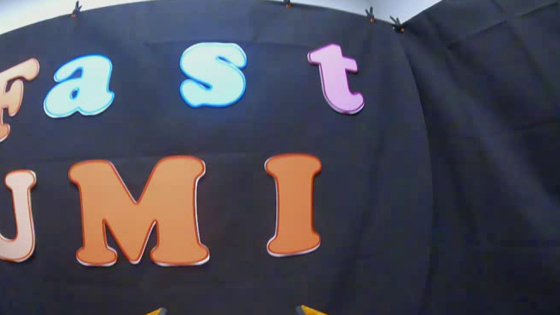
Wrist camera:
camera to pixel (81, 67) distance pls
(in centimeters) Around 66.3 centimeters
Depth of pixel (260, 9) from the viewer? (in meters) Around 0.904 meters
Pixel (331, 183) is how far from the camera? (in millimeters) Around 795 millimeters
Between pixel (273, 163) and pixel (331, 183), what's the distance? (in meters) Around 0.182 meters
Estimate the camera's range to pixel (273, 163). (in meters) Around 0.752 meters
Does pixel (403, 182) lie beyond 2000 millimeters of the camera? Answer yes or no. No
